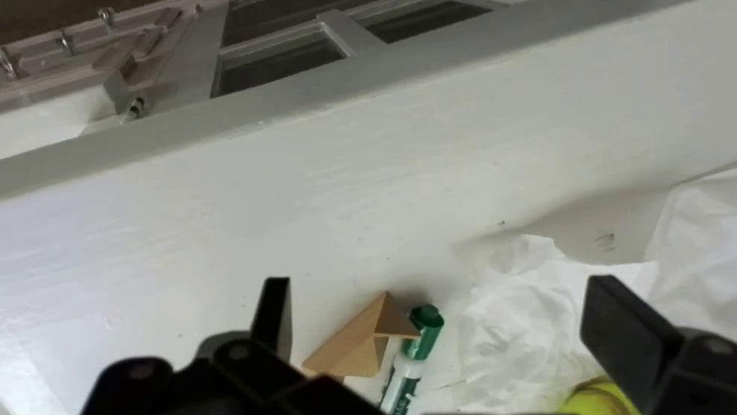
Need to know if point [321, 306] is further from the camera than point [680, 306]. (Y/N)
N
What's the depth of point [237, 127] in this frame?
It's about 23.3 cm away.
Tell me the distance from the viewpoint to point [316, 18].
Depth: 57.2 cm.
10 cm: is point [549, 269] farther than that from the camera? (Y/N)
Y
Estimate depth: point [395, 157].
Point [395, 157] sits about 25.0 cm away.
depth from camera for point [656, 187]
Estimated at 28.6 cm.
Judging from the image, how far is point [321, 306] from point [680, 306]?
Roughly 20.5 cm in a straight line.
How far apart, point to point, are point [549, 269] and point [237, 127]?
Approximately 16.4 cm.
